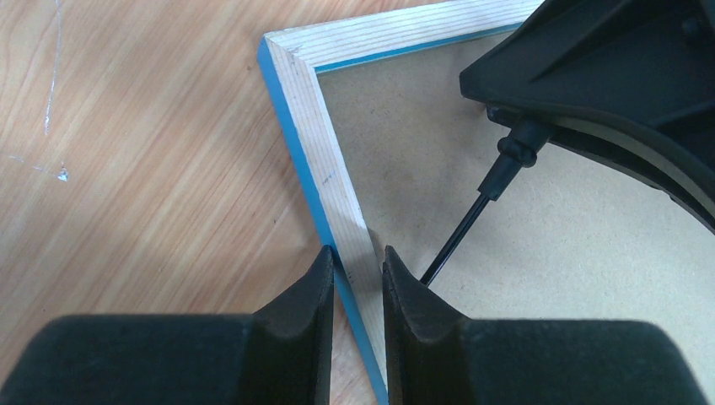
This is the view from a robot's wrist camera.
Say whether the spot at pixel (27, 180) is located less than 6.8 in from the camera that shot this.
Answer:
Yes
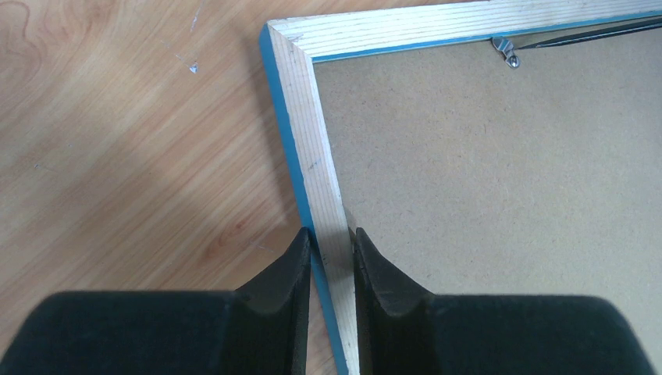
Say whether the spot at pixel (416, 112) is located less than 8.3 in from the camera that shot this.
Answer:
Yes
